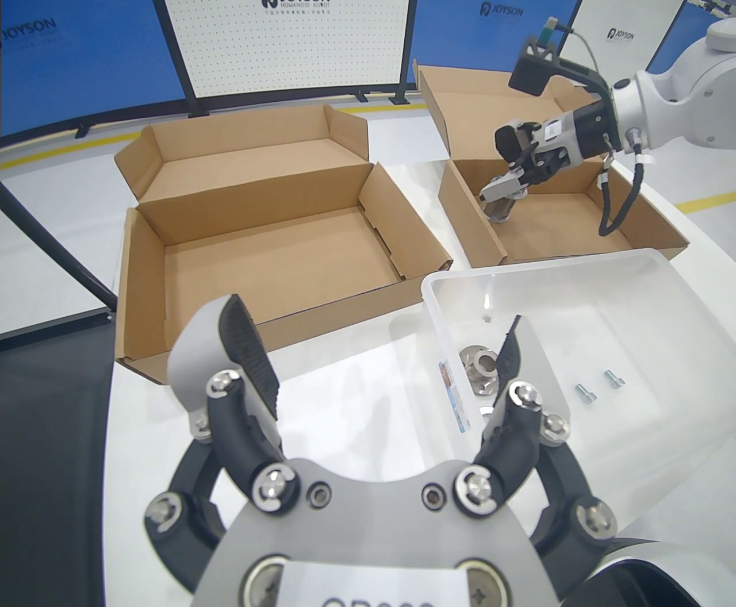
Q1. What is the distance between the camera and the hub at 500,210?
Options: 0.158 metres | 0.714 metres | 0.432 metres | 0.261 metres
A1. 0.432 metres

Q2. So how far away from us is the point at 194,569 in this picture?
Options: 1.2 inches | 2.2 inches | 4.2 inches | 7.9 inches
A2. 2.2 inches

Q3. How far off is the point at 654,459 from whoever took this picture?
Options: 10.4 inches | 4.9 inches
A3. 10.4 inches

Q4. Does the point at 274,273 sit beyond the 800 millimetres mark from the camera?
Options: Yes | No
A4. No

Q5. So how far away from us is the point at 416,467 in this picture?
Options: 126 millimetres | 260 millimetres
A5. 260 millimetres

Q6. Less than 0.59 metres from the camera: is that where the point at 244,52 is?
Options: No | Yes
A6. No

